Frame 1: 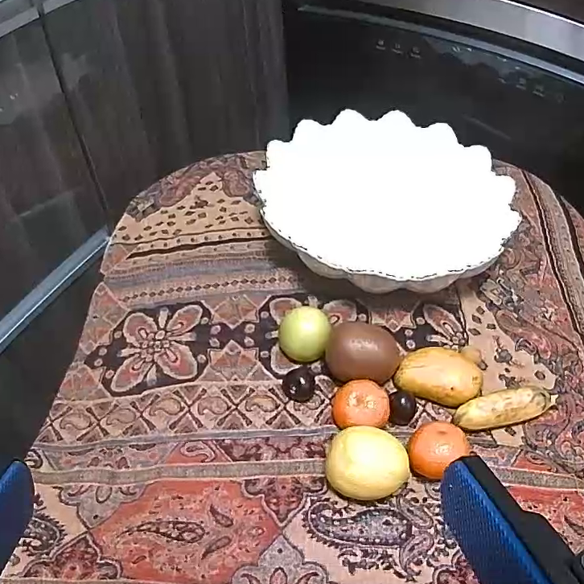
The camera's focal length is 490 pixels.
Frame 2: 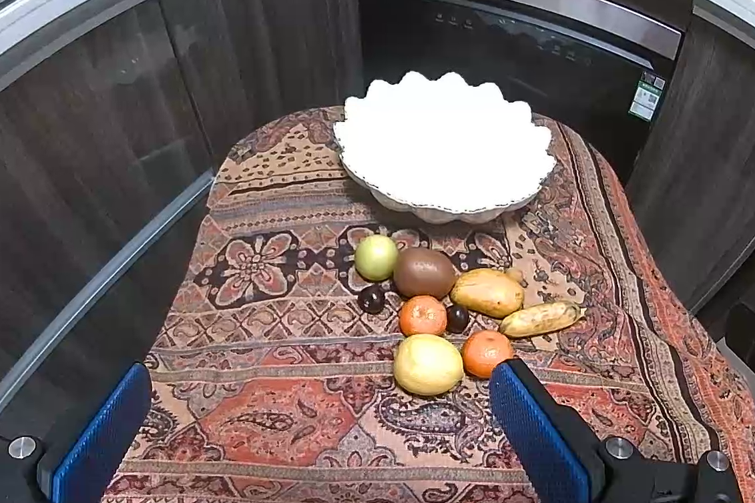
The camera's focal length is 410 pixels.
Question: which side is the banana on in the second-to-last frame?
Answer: right

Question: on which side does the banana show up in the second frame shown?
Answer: right

